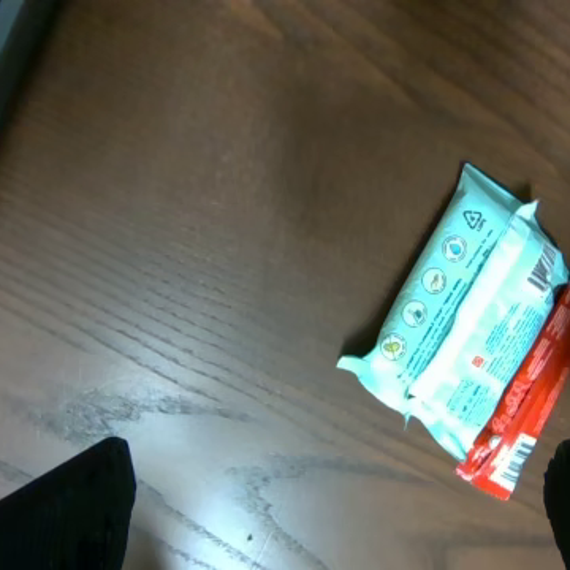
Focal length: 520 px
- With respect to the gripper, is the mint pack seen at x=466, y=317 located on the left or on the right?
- right
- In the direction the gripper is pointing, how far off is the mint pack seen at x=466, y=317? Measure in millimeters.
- roughly 150 mm
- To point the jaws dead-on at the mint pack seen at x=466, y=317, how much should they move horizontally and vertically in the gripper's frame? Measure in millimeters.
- right: 65 mm, then down: 53 mm
